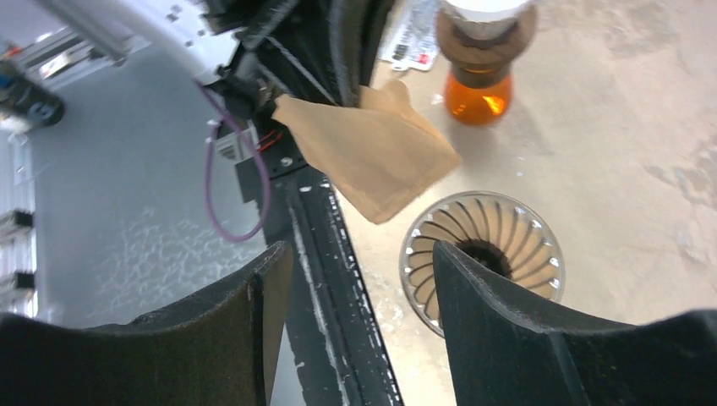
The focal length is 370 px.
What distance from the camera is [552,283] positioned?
244 mm

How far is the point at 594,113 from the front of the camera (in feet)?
1.502

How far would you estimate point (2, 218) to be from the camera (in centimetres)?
60.3

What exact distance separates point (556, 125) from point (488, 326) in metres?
0.458

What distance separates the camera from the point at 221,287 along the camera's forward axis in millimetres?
96

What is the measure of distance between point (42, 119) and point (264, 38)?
68.8 centimetres

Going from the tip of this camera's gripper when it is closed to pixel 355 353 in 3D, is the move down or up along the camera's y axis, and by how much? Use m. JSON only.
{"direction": "down", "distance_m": 0.161}

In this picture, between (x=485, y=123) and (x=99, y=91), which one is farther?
(x=99, y=91)

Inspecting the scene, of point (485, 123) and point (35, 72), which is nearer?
point (485, 123)

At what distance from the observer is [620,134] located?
0.445 metres

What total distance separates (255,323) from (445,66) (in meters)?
0.504

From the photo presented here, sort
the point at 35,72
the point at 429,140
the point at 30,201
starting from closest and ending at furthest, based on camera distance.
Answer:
the point at 429,140, the point at 30,201, the point at 35,72

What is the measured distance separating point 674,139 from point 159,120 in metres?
0.738

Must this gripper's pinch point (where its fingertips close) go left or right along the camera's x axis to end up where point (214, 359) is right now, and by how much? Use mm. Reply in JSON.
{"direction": "left", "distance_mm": 29}

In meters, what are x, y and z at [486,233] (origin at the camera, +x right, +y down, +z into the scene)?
(0.098, 0.020, 0.297)

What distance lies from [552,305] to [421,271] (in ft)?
0.657

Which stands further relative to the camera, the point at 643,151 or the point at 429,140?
the point at 643,151

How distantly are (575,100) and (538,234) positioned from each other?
303 mm

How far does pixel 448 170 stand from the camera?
0.617 feet

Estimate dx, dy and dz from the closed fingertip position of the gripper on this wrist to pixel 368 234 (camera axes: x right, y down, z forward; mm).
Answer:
(5, 19, 337)

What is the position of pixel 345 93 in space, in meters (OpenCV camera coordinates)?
(-0.010, -0.060, 0.191)

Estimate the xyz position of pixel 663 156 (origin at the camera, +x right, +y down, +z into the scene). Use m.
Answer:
(0.351, -0.061, 0.427)

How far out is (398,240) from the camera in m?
0.475

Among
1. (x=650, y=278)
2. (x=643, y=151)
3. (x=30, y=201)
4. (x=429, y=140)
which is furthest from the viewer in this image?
(x=30, y=201)

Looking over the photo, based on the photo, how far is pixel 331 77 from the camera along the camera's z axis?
0.192 m

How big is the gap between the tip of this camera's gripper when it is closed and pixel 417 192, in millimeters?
68

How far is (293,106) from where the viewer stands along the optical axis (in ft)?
0.711
